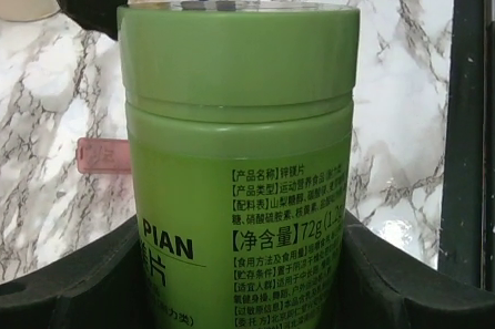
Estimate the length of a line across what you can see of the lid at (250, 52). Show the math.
Physical size ≈ 4.4 cm
Edge pixels: (123, 56), (357, 50)
Apparent size = √((357 - 123)² + (56 - 50)²) = 234 px
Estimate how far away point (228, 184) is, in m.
0.08
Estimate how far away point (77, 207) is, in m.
0.31
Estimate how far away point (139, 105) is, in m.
0.08
